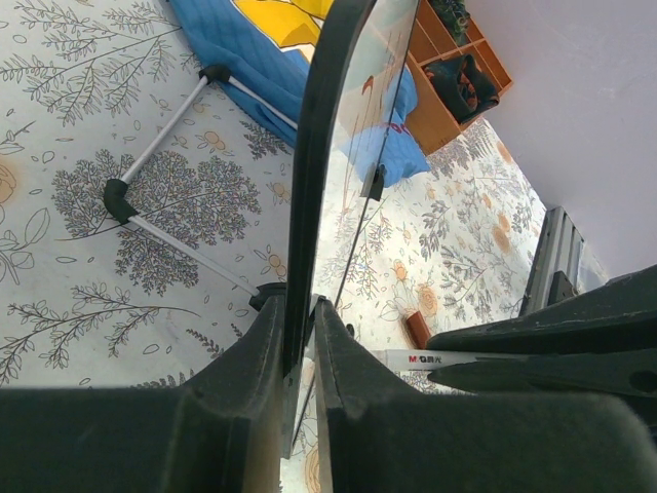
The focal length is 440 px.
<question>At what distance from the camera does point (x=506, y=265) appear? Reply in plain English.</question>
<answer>Along the camera's viewing axis, point (x=506, y=265) is 550 mm out.</answer>
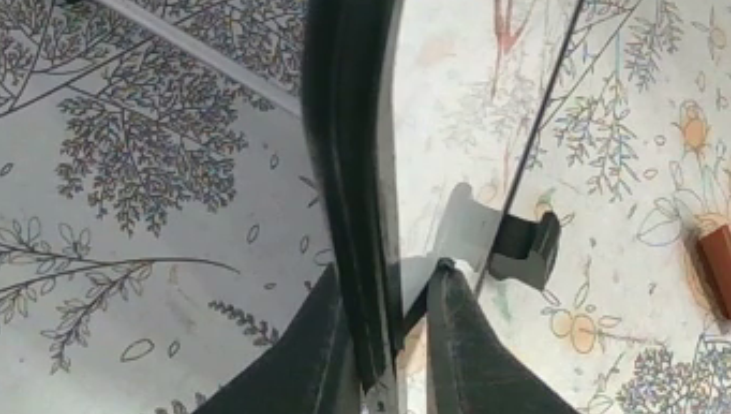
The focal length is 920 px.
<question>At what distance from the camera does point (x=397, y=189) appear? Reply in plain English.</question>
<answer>Along the camera's viewing axis, point (x=397, y=189) is 94 mm out.</answer>
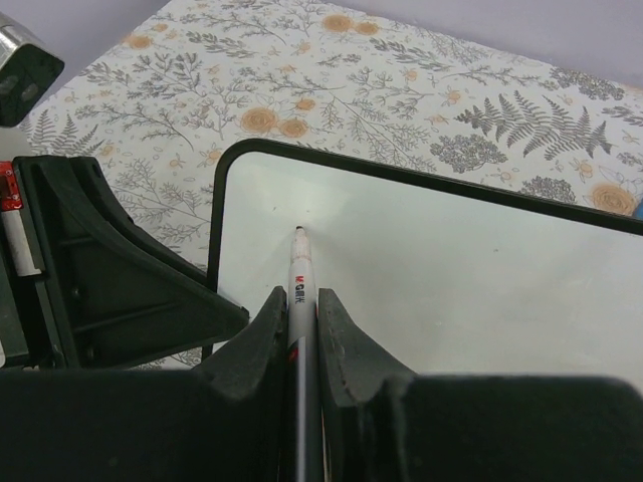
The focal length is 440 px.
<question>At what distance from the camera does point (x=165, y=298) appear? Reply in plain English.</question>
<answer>Along the camera's viewing axis, point (x=165, y=298) is 205 mm out.</answer>
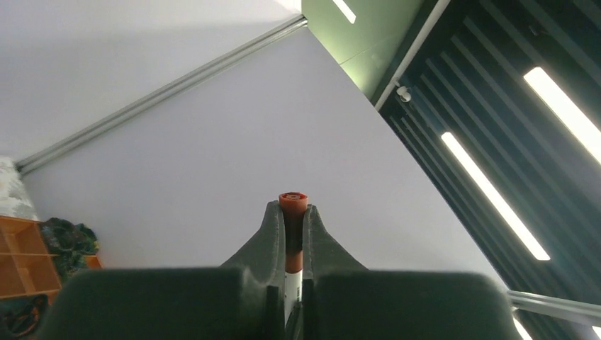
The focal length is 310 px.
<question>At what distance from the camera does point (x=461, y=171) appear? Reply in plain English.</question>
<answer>Along the camera's viewing axis, point (x=461, y=171) is 2530 mm out.</answer>
